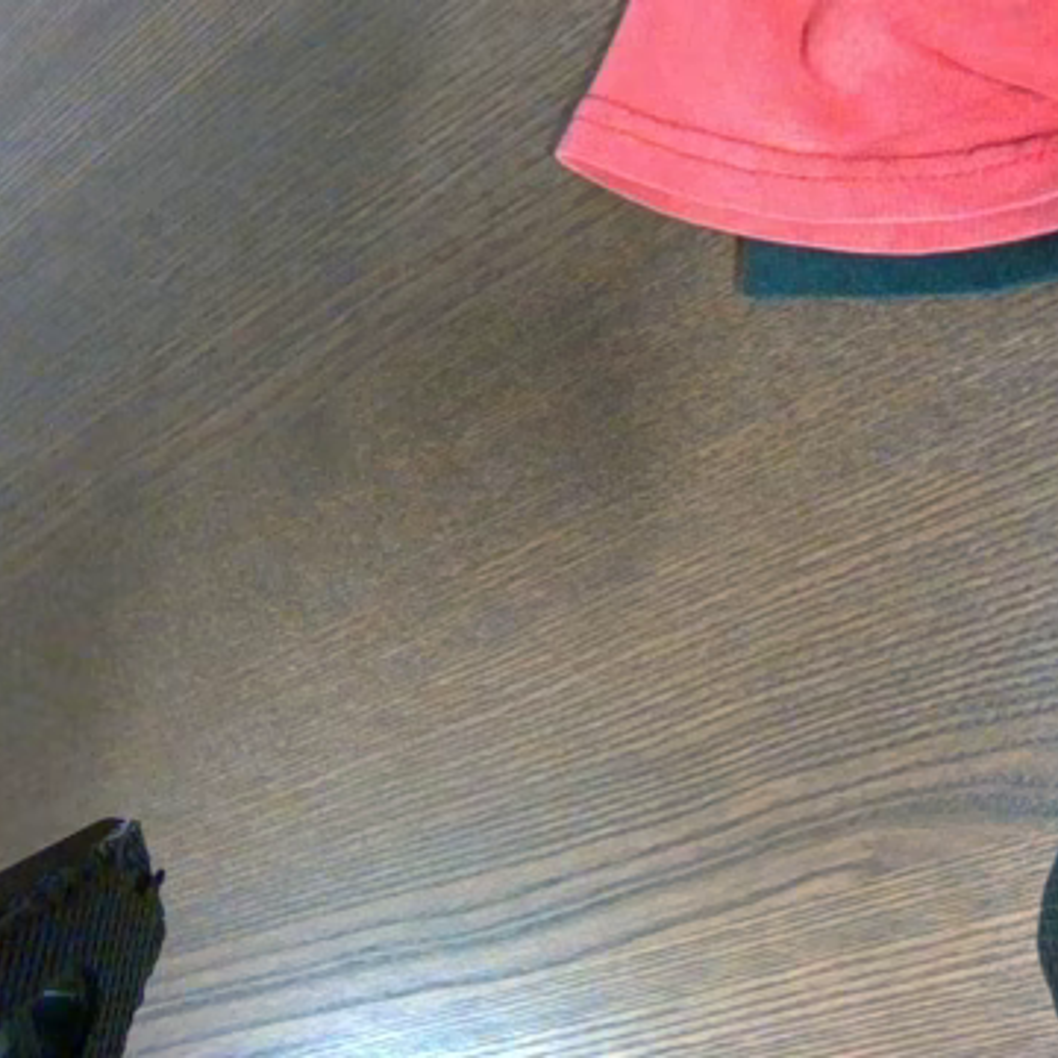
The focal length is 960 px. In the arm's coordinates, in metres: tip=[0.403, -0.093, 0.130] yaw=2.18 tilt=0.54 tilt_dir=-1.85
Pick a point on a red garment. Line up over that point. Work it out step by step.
Red garment: at (1050, 119)
Where the gripper would land: (814, 664)
Offset right in the image ≈ 0.049 m
Offset up in the image ≈ 0.117 m
Image right, in the arm's axes = (cos(yaw), sin(yaw)) = (cos(2.18), sin(2.18)) = (-0.572, 0.820)
Image up, in the arm's axes = (-sin(yaw), cos(yaw)) = (-0.820, -0.572)
Move = offset right × image right + offset up × image up = 0.049 × (-0.572, 0.820) + 0.117 × (-0.820, -0.572) = (-0.124, -0.027) m
Goal = tip + move = (0.403, -0.093) + (-0.124, -0.027) = (0.279, -0.120) m
Length of the move = √((-0.124)² + (-0.027)²) = 0.127 m
Lined up before moving (within 0.02 m)? 0.127 ≥ 0.02, so no
